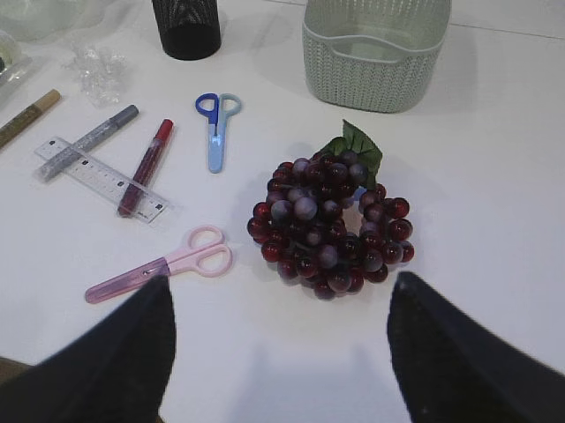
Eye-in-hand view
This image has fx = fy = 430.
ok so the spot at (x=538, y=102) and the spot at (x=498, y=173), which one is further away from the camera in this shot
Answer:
The spot at (x=538, y=102)
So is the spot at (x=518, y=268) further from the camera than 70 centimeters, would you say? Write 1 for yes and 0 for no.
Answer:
0
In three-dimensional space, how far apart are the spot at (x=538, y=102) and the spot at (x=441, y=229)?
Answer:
24.1 centimeters
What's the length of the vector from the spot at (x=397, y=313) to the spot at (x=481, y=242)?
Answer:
32.6 centimeters
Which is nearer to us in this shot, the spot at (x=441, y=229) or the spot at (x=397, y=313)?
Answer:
The spot at (x=397, y=313)
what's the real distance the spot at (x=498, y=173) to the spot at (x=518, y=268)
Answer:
11.3 centimeters
